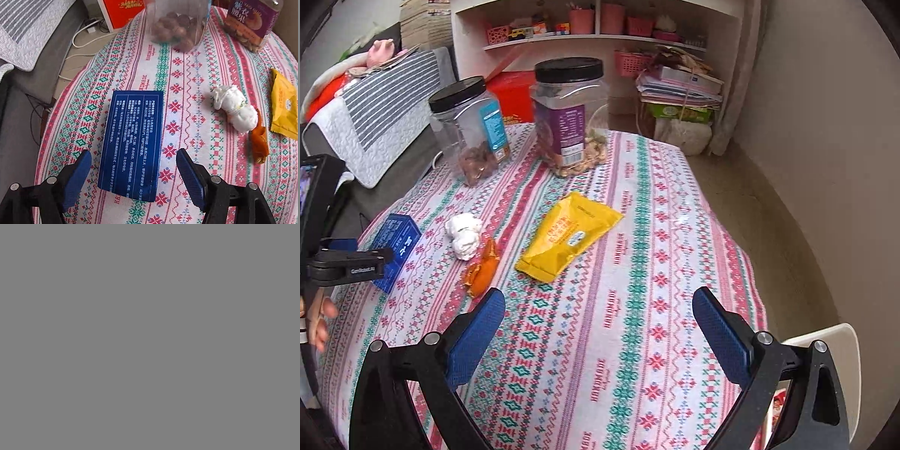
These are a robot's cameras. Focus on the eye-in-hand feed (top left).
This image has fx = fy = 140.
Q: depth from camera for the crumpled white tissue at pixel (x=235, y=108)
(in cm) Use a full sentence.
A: Along the camera's viewing axis, the crumpled white tissue at pixel (x=235, y=108) is 13.2 centimetres out.
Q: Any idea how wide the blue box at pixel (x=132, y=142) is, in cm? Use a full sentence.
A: The blue box at pixel (x=132, y=142) has a width of 5.5 centimetres.
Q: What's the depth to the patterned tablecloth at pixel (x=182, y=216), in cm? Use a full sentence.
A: In camera coordinates, the patterned tablecloth at pixel (x=182, y=216) has a depth of 12.3 centimetres.
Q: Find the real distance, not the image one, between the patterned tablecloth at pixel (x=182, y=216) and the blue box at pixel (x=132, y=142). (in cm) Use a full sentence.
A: Measured point to point, the patterned tablecloth at pixel (x=182, y=216) and the blue box at pixel (x=132, y=142) are 10.6 centimetres apart.
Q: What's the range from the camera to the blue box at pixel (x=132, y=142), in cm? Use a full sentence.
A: Along the camera's viewing axis, the blue box at pixel (x=132, y=142) is 12.7 centimetres out.
